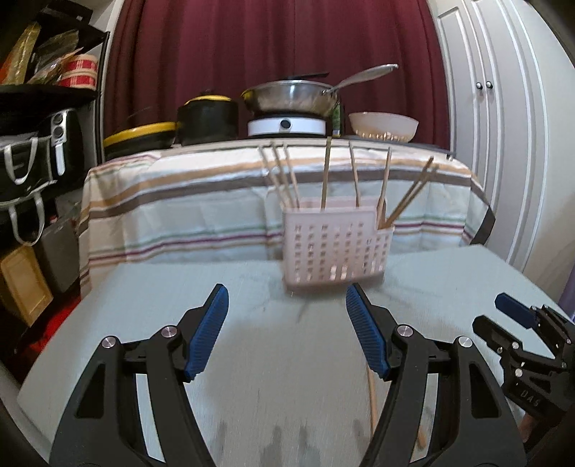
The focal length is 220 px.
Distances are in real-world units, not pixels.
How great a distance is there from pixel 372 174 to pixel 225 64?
2.881 ft

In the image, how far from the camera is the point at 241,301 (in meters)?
0.336

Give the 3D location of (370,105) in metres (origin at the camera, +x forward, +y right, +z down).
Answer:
(0.903, 0.404, -0.624)

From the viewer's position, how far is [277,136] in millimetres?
589

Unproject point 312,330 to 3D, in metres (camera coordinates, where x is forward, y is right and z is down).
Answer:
(0.278, 0.033, 0.133)

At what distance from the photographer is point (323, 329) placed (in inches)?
10.97

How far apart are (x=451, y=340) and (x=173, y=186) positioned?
63.5 cm

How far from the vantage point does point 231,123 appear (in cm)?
65.1

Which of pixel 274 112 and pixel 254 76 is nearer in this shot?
pixel 274 112

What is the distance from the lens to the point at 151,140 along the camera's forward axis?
0.575 meters

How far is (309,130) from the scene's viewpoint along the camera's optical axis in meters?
0.585

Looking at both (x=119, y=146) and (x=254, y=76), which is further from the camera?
(x=254, y=76)

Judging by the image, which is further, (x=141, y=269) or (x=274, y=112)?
(x=274, y=112)

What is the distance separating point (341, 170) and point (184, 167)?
37.5 cm

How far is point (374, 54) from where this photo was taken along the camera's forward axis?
770mm

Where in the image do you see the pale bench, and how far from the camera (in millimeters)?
(251, 359), 233 millimeters

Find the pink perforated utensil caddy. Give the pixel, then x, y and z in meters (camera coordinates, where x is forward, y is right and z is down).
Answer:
(332, 244), at (0.322, 0.065, 0.018)

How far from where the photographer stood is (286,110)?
55.5 cm

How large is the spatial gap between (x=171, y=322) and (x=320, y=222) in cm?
26.8
